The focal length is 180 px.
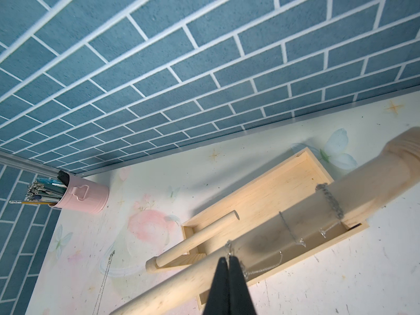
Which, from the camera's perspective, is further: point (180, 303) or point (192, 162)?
point (192, 162)

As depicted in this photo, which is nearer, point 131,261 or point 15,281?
point 131,261

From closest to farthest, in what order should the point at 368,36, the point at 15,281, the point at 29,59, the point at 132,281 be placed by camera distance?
1. the point at 368,36
2. the point at 29,59
3. the point at 132,281
4. the point at 15,281

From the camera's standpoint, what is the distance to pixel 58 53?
1.062 feet

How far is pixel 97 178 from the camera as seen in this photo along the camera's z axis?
0.682 m

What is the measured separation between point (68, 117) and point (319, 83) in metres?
0.583

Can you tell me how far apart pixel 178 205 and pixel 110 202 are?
271 millimetres

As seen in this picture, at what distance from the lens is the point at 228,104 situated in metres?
0.399

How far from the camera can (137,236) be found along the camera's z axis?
0.490 m

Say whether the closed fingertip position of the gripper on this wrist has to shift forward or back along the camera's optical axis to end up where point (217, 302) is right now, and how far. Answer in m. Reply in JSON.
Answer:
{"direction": "back", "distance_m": 0.030}

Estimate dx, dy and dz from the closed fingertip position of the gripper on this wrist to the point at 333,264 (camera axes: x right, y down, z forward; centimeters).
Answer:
(19.5, 11.1, 17.6)

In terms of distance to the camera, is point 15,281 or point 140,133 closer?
point 140,133

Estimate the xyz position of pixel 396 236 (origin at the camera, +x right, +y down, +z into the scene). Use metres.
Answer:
(0.287, 0.114, 0.245)

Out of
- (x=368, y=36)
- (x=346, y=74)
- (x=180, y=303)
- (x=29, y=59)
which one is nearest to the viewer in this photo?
(x=180, y=303)

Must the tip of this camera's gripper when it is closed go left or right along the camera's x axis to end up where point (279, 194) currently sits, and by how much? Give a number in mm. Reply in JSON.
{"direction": "right", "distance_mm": 134}

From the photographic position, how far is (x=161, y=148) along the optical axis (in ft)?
1.941

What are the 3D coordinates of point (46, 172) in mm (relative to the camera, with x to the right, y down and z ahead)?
(-620, 55, 730)

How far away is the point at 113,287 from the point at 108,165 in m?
0.390

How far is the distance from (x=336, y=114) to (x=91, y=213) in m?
0.760

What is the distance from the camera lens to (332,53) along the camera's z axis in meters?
0.283

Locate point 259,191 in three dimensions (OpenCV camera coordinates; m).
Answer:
(0.106, 0.068, 0.364)

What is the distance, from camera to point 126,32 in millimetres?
284

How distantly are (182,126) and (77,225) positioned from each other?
492mm

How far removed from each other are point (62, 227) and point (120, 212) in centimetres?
28.6

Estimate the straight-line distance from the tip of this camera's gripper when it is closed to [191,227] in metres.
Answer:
0.329

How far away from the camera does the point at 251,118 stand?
438mm

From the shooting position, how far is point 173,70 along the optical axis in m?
0.336
